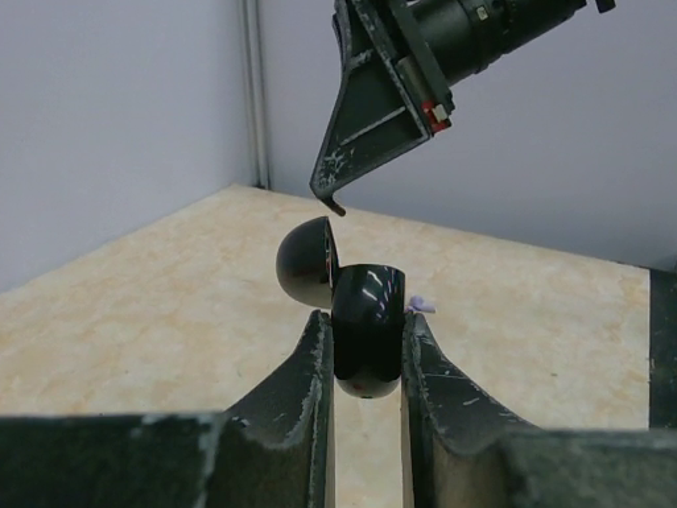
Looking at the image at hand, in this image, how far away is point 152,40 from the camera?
29.28 inches

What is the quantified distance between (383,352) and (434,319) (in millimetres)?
456

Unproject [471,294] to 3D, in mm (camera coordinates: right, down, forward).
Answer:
(164, 50, 624)

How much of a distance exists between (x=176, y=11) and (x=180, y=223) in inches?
12.27

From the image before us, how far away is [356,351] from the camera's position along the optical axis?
132 mm

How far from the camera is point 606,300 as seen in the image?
0.608 m

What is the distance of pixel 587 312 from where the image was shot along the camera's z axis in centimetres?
58.5

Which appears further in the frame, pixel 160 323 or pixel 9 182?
pixel 9 182

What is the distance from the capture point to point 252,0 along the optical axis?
0.867m

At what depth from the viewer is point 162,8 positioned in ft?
2.449

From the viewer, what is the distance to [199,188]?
89.9 cm

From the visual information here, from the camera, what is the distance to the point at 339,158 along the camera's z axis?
12.91 inches

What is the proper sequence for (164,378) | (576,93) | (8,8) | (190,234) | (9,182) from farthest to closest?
1. (190,234)
2. (576,93)
3. (9,182)
4. (8,8)
5. (164,378)

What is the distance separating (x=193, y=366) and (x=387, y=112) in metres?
0.325

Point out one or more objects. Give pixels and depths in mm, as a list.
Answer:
- glossy black charging case (368,301): 131 mm

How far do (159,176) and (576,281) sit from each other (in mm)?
627

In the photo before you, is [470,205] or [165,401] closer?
[165,401]

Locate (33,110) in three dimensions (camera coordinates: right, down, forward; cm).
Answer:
(-35.7, -16.9, 62.4)
